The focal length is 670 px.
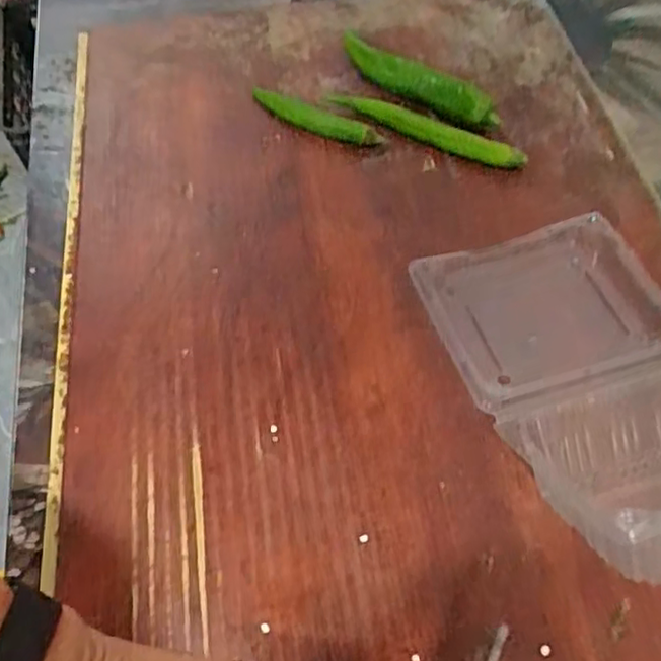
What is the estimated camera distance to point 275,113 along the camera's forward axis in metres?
0.53

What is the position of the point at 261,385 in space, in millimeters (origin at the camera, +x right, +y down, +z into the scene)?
(-41, 33, 396)

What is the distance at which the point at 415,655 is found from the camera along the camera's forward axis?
312 millimetres

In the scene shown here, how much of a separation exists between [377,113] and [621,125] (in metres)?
0.20

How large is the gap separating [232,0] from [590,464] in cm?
57.4

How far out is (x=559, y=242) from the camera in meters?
0.44

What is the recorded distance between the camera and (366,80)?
56.2 centimetres

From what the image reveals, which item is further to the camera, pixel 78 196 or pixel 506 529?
pixel 78 196

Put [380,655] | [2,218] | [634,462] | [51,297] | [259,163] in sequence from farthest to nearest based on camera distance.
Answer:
[2,218], [259,163], [51,297], [634,462], [380,655]

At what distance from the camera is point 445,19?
0.61 metres

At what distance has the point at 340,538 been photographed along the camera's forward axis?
0.34m

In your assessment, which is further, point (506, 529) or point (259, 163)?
point (259, 163)

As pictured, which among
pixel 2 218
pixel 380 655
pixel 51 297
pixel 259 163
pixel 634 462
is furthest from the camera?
pixel 2 218

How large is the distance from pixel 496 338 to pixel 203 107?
312 millimetres

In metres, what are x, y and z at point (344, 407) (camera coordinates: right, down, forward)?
(0.008, 0.045, 0.390)

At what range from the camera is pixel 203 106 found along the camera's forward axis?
1.807ft

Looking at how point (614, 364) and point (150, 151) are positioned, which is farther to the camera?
point (150, 151)

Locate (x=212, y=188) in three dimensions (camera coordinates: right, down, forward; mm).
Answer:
(-89, -108, 506)

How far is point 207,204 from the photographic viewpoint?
494 millimetres

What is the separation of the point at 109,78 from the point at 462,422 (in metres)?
0.40

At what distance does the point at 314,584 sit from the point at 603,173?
0.36 metres

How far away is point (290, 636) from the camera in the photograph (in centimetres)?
31.9

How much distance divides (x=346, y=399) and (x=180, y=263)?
156 mm
